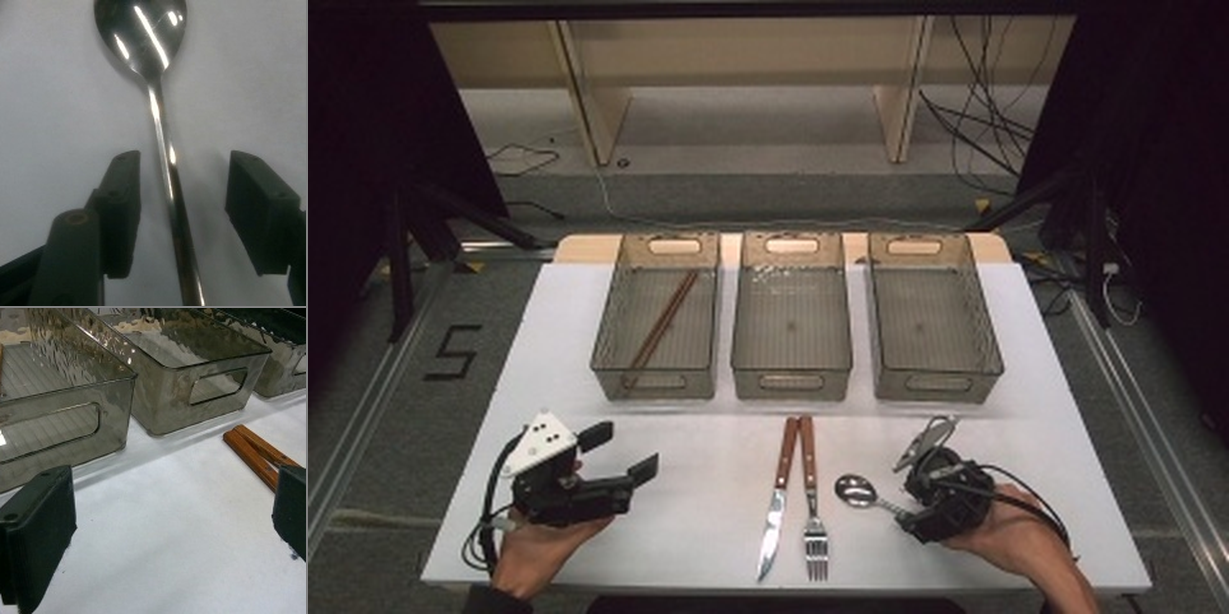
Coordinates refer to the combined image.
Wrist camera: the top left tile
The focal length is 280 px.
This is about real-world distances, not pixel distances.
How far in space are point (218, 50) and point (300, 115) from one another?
0.04 m

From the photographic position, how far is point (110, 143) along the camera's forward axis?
0.12 m

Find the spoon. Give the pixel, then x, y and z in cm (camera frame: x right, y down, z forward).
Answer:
(140, 26), at (-0.5, -5.2, 11.2)

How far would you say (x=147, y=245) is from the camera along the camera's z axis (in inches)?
4.58

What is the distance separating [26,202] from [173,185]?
0.06 meters

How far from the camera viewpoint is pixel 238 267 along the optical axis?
11.5 centimetres

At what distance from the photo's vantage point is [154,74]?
0.11 meters

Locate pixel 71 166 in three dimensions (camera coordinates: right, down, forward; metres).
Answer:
(-0.035, 0.006, 0.118)

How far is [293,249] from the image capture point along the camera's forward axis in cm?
6.8

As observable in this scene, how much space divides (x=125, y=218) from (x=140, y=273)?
0.191 ft

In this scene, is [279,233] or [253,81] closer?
[279,233]

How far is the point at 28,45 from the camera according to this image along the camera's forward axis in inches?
4.70

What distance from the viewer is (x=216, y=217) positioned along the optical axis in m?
0.12

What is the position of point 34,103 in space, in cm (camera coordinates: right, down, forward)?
(-5.0, -2.1, 11.9)

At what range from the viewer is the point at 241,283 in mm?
115

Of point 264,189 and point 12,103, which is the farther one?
point 12,103

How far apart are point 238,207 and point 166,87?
0.06 m

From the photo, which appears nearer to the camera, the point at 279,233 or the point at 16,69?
the point at 279,233
